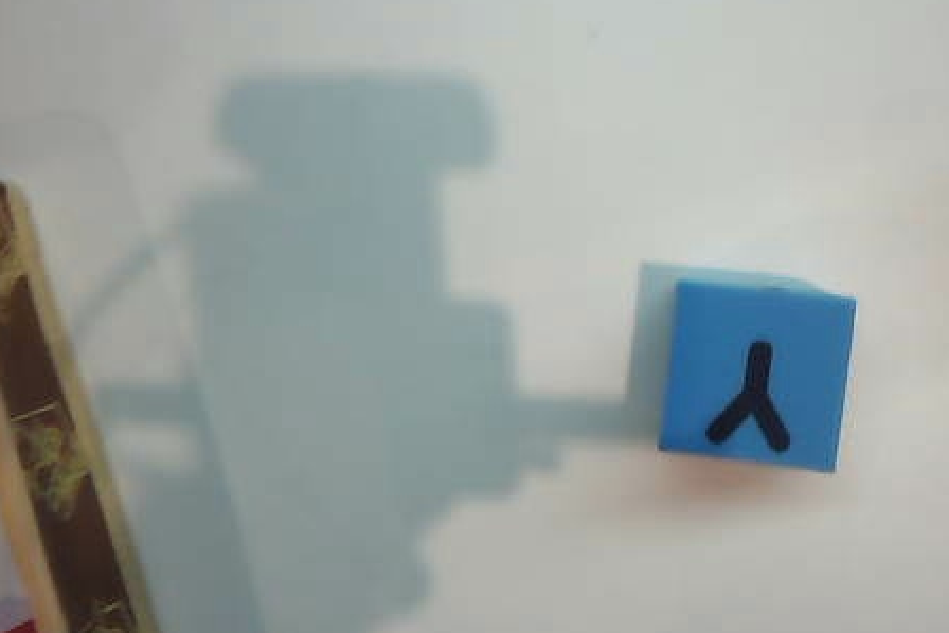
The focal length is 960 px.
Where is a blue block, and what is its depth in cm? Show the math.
Pixel: (761, 341)
Edge pixels: (745, 459), (768, 278)
Apparent size = √((768 − 745)² + (459 − 278)²) = 182 px
Actual size ≈ 5.2 cm
Depth = focal length × actual size ÷ apparent size = 960 × 5.2 ÷ 182 = 27.4 cm
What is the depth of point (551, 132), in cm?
32.3
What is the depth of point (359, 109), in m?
0.33
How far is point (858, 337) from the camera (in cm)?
31.6
